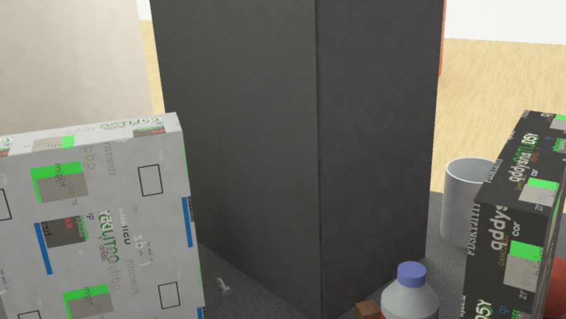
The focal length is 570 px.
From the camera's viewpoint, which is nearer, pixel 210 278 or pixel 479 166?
pixel 210 278

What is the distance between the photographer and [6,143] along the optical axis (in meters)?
0.542

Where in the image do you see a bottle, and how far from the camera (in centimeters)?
(409, 295), 60.4 centimeters

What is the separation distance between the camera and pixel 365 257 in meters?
0.742

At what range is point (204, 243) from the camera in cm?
89.9

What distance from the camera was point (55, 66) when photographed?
0.987 meters

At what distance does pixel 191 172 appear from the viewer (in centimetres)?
85.6

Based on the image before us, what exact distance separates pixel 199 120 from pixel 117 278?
0.268 meters

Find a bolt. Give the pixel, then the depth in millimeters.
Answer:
[224, 287], 787 millimeters

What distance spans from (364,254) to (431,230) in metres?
0.222

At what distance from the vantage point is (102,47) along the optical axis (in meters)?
1.082

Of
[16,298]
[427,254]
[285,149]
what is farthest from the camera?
[427,254]

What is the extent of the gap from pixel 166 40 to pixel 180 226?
12.09 inches

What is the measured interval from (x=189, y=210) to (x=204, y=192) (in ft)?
0.842

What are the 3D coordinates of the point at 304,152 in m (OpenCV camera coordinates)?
(0.024, -0.008, 0.640)

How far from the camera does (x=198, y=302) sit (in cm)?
64.0

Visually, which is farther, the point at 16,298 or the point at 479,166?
the point at 479,166

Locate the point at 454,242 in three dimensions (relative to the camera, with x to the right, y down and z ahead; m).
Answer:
(0.262, 0.126, 0.874)

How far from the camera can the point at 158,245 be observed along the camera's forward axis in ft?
1.958

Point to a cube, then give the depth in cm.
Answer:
(367,310), 71.2 cm
